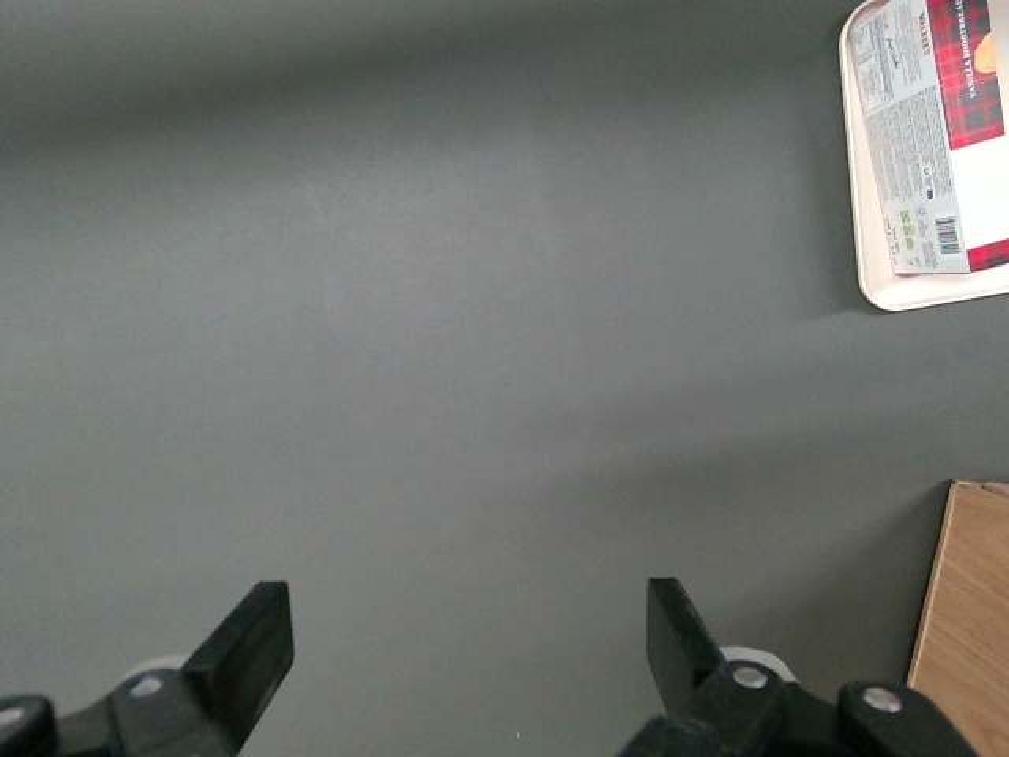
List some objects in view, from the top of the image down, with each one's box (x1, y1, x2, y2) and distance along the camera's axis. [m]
- white plastic tray: [840, 0, 1009, 311], 0.527 m
- red white food box: [842, 0, 1009, 274], 0.432 m

